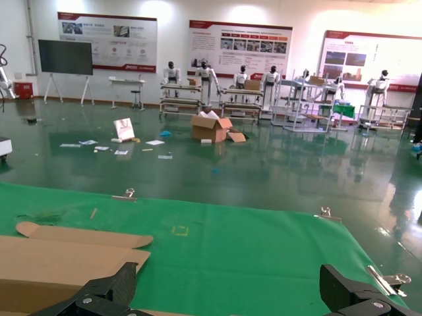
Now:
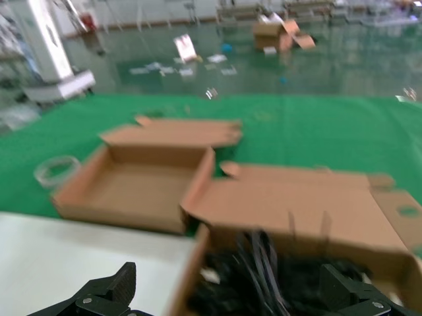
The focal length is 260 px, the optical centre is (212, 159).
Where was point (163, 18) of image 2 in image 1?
[109, 99]
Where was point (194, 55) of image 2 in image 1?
[132, 138]
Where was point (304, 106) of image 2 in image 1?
[226, 219]
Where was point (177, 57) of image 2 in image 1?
[115, 138]
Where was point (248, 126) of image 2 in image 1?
[161, 244]
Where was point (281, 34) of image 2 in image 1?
[217, 128]
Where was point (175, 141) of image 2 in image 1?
[52, 273]
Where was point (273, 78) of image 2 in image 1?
[207, 167]
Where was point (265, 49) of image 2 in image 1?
[202, 139]
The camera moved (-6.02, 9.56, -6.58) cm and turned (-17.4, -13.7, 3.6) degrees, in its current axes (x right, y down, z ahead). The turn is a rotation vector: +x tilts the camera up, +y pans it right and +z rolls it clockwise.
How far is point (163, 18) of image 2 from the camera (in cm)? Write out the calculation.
Same point in image 1: (109, 99)
Lens distortion: small
Without the rotation = (109, 99) rotated by (17.4, 13.7, -3.6) degrees = (162, 19)
Parallax in x = 162 − 163 = -1 px, too small to triangulate
Depth by eye ≈ 733.8 cm
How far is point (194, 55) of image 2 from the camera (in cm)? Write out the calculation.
Same point in image 1: (132, 138)
Lens distortion: small
Without the rotation = (132, 138) rotated by (17.4, 13.7, -3.6) degrees = (190, 60)
Parallax in y = 60 − 55 = 5 px, too small to triangulate
Depth by eye ≈ 424.9 cm
